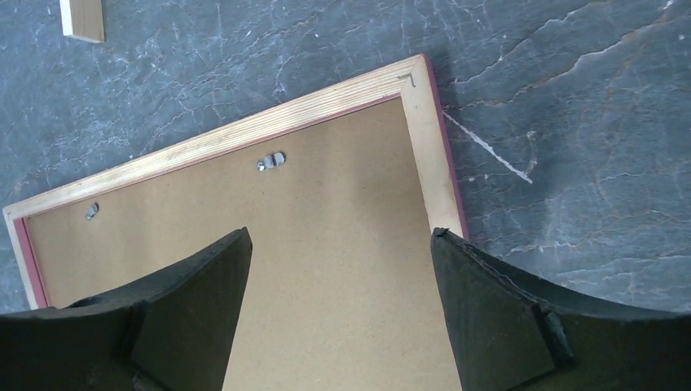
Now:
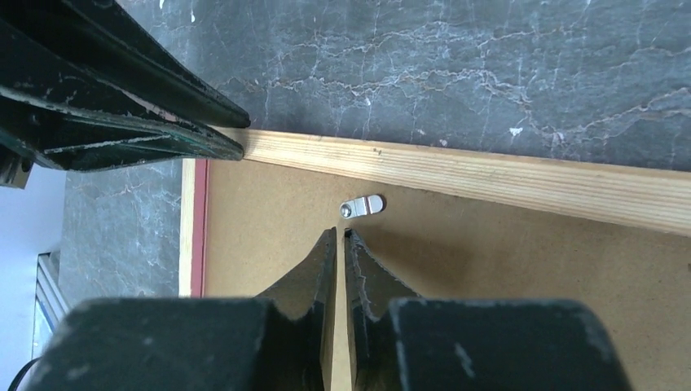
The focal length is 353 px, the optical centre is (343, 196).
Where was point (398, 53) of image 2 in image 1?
[88, 137]
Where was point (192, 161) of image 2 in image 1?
[13, 228]
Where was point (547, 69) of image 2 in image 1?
[129, 130]
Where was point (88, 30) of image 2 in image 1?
out of view
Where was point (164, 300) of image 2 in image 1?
on the gripper
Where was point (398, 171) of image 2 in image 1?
[89, 188]
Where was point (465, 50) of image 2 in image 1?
[106, 130]
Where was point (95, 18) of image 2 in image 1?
out of view
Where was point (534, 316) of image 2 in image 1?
on the gripper
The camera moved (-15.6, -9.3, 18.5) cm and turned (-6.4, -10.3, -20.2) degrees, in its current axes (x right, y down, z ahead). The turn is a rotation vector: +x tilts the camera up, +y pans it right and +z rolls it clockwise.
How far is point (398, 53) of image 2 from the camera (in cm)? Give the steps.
Same point in image 1: (88, 137)
Lens distortion: small
With the camera's turn undone = (88, 137) rotated by (6.4, 10.3, 20.2) degrees = (205, 35)
Parallax in x = 205 − 398 = -193 px
Pixels from centre = 205 − 343 = -138 px
Depth = (focal length × move right − pixels from centre × move ahead) / parallax = (353 × (-15.6) − (-138) × 18.5) / (-193) = (-5506.8 − (-2553)) / (-193) = -2953.8 / (-193) = 15.3 cm
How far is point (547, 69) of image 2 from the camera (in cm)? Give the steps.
Same point in image 1: (129, 130)
Lens distortion: small
With the camera's turn undone = (129, 130) rotated by (6.4, 10.3, 20.2) degrees = (241, 39)
Parallax in x = 241 − 547 = -306 px
Pixels from centre = 241 − 343 = -102 px
Depth = (focal length × move right − pixels from centre × move ahead) / parallax = (353 × (-15.6) − (-102) × 18.5) / (-306) = (-5506.8 − (-1887)) / (-306) = -3619.8 / (-306) = 11.8 cm
